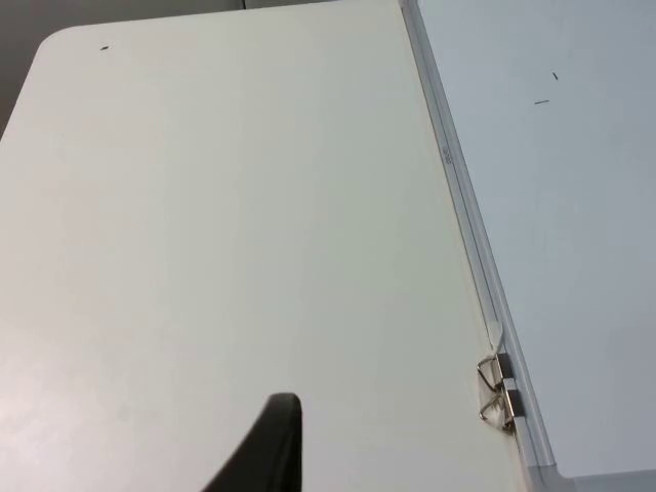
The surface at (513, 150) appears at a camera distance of 56 cm.
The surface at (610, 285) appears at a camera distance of 46 cm.
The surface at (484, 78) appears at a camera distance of 62 cm.
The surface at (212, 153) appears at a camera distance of 60 cm.
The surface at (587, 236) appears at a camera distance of 49 cm.
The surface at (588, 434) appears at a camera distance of 40 cm.
